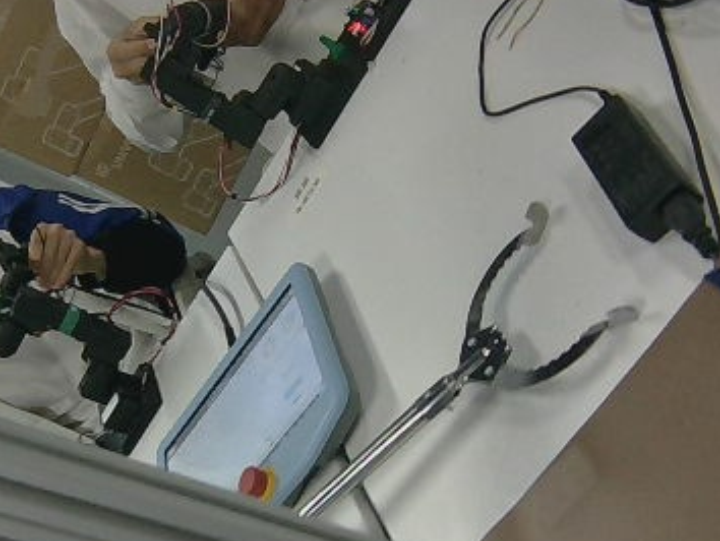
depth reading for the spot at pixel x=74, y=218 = 58.7 inches
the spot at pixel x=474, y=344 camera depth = 28.4 inches
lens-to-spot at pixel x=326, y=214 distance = 39.7 inches
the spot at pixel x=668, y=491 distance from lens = 19.0 inches
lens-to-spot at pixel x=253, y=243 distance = 44.0 inches
